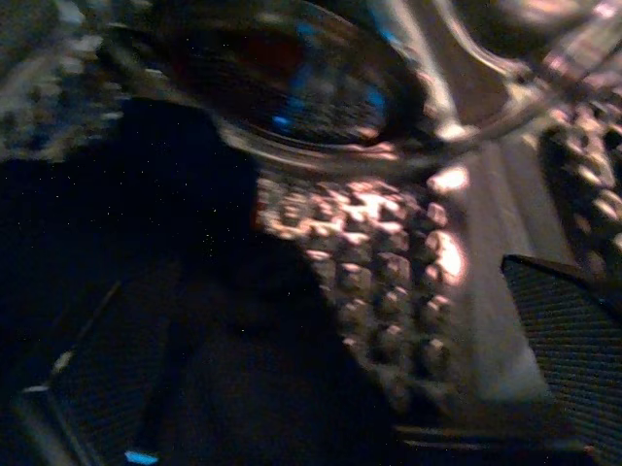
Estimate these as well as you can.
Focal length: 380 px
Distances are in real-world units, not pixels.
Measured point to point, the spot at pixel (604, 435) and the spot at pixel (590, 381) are 1.0 centimetres apart.
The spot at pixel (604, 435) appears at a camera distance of 6.7 centimetres.
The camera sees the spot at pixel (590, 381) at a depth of 6.7 centimetres.
